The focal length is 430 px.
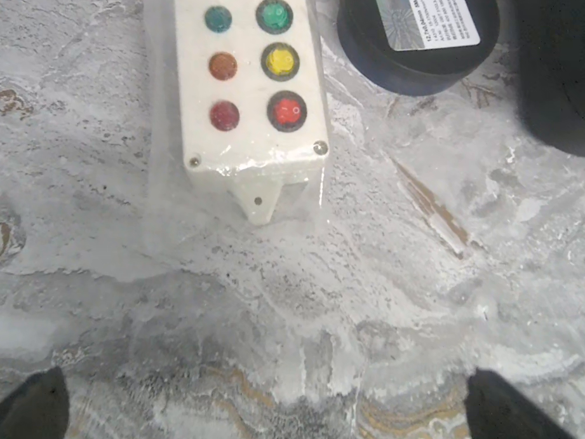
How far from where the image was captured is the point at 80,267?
0.177 m

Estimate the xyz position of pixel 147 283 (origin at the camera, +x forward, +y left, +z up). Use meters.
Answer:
(0.179, 0.061, -0.024)

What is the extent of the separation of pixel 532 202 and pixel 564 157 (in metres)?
0.033

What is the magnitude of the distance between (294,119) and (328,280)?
0.068 metres

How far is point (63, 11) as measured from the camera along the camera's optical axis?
0.663 feet

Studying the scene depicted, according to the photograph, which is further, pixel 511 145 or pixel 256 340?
pixel 511 145

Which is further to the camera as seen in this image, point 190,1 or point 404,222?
point 404,222

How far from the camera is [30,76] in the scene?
0.192 meters

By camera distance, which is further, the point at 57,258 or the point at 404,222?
the point at 404,222

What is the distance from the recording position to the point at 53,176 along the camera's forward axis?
0.183m

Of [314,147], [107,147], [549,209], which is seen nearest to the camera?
[314,147]

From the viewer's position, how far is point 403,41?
0.204 meters

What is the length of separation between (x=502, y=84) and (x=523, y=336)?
0.397 feet

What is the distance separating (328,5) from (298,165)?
113 millimetres

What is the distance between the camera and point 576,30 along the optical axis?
0.185 meters

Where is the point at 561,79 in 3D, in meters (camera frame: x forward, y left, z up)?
(0.190, -0.119, 0.059)

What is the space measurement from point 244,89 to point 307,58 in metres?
0.030

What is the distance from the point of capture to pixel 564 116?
0.195m

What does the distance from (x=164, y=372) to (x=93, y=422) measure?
29 mm

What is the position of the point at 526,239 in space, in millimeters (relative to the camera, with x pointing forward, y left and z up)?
(212, -110, -7)

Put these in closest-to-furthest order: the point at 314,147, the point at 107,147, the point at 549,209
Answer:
the point at 314,147
the point at 107,147
the point at 549,209

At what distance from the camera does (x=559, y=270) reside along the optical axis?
211mm

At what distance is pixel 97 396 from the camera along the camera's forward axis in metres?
0.168
